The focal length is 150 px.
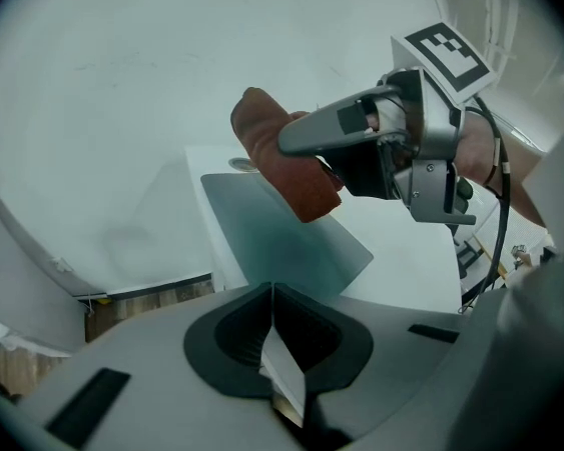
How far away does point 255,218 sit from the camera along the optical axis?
0.18 metres

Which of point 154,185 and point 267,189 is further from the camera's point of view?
point 154,185

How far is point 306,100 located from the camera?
39.3 cm

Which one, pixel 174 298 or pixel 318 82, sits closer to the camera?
pixel 318 82

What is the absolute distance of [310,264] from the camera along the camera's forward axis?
163 mm

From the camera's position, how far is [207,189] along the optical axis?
0.19 meters

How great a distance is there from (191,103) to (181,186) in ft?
0.76

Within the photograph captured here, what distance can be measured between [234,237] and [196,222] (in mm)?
425

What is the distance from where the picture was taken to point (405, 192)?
0.10m

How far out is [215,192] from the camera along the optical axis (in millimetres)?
190

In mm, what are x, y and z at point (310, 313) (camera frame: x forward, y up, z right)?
(74, -47, 15)

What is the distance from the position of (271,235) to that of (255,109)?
138 mm

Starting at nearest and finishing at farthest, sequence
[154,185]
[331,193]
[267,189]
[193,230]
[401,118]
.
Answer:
[401,118], [331,193], [267,189], [154,185], [193,230]

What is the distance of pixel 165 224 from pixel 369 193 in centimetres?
56.2

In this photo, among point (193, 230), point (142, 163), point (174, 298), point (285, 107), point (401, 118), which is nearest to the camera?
point (401, 118)

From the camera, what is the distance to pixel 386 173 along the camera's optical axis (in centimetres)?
13.3

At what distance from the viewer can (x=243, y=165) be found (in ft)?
0.99

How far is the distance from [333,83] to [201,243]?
2.587 feet

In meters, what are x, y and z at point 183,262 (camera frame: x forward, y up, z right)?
(0.596, -0.173, -0.436)

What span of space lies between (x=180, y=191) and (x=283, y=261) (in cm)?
40.6

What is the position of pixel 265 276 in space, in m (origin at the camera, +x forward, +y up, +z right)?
(0.143, -0.050, -0.015)

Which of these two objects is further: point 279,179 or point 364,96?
point 279,179

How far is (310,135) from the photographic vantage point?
114 millimetres
